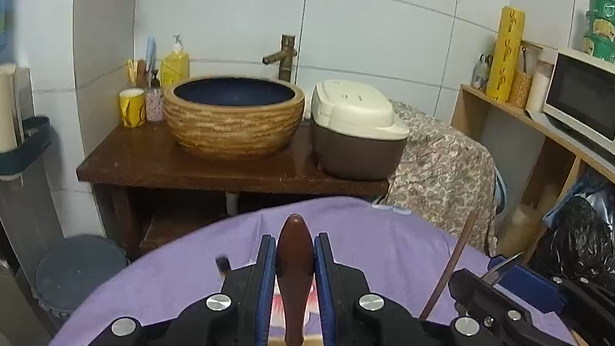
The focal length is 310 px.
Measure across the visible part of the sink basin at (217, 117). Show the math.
True span ≈ 34.0 cm
Edges: (165, 118), (301, 118)
Span in the image = 301 − 165 = 136 px
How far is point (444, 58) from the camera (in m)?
1.096
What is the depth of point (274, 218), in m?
0.527
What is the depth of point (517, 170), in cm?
102.1
